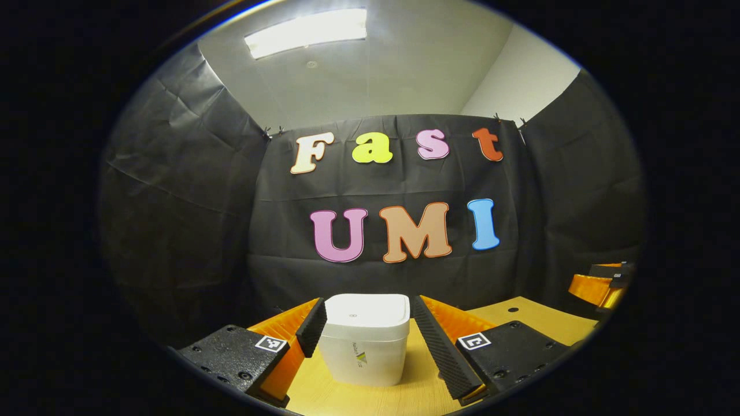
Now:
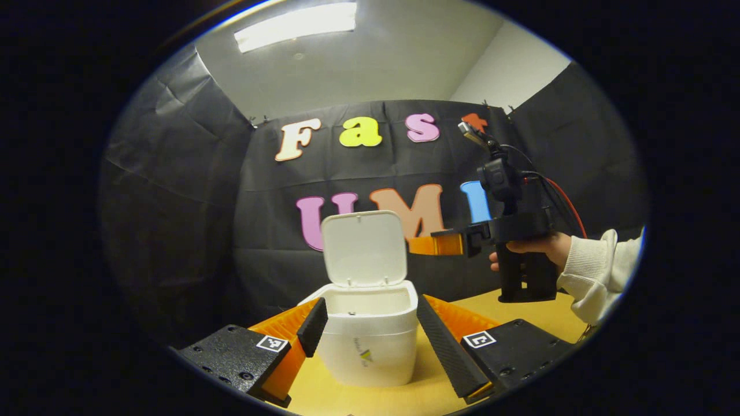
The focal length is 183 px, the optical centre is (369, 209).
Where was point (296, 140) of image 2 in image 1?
[310, 153]
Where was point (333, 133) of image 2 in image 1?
[346, 148]
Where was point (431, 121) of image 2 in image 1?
[441, 137]
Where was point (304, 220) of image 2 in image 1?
[316, 232]
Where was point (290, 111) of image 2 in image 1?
[304, 122]
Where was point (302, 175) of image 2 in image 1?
[315, 188]
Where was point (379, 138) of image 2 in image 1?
[390, 155]
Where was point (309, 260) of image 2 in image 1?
[319, 269]
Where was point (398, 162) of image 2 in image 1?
[408, 179]
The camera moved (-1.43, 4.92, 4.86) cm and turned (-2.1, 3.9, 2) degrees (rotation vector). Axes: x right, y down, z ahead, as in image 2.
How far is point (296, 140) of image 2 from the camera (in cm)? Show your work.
Same point in image 1: (310, 153)
Lens distortion: too large to triangulate
Depth by eye ≈ 89.3 cm
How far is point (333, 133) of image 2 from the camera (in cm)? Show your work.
Same point in image 1: (346, 148)
Lens distortion: too large to triangulate
Depth by eye ≈ 89.1 cm
